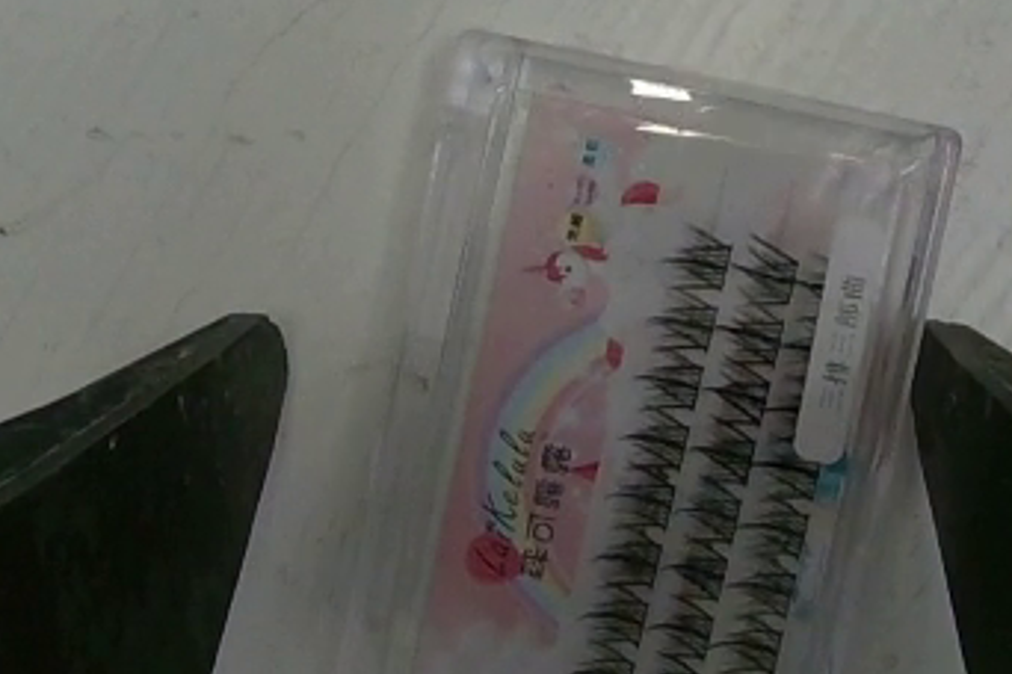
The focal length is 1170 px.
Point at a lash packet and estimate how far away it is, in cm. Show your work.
Pixel: (637, 456)
Edges: (375, 468), (869, 563)
Size in pixels = sqrt((869 - 375)**2 + (563 - 468)**2) = 503 px
Real size ~ 6.8 cm
Distance = focal length * real size / size in pixels = 1170 * 6.8 / 503 = 15.8 cm
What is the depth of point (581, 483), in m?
0.156
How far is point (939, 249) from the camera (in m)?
0.154
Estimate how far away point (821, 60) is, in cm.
15.4
